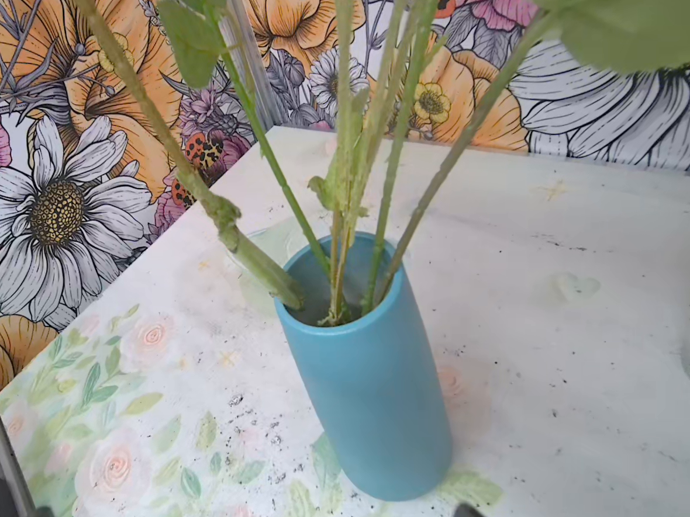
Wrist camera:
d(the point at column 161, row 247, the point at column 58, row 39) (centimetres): 32.2
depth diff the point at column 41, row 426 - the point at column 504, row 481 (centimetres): 11.1
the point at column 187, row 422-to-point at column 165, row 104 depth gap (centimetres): 26.7
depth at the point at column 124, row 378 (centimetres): 47.2
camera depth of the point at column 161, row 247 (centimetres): 65.4
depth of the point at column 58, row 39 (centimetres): 52.1
